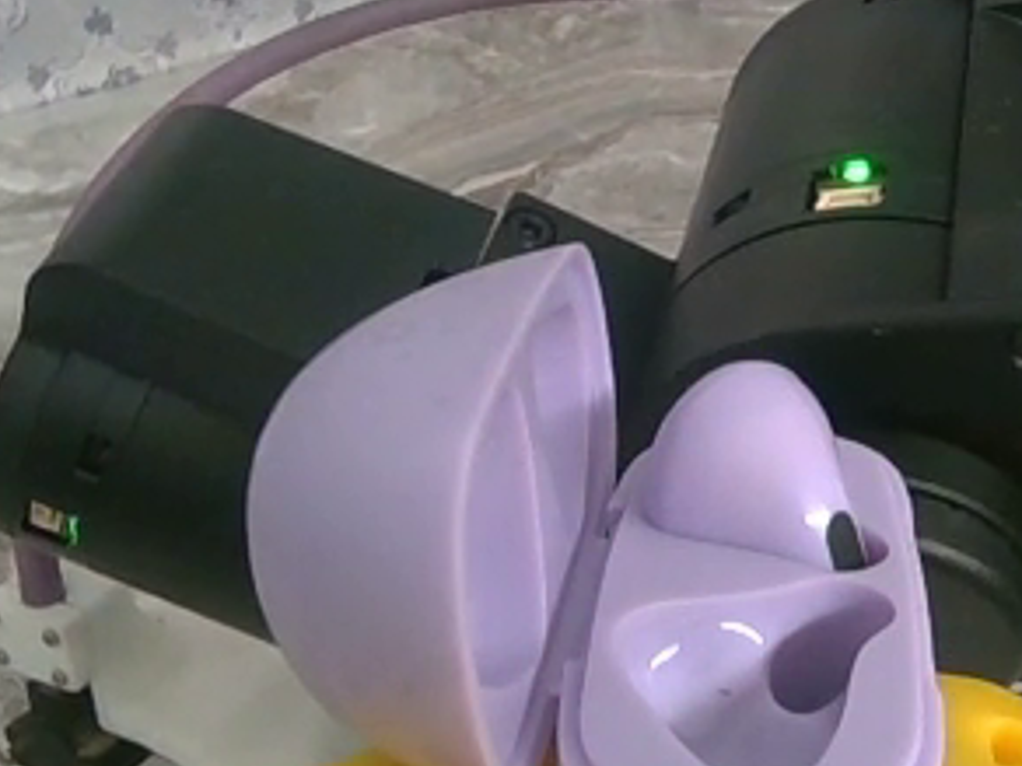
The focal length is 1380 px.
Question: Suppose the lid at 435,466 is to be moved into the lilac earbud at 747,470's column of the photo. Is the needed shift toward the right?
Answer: Yes

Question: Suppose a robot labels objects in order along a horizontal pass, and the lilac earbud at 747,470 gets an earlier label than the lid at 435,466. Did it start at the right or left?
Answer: Right

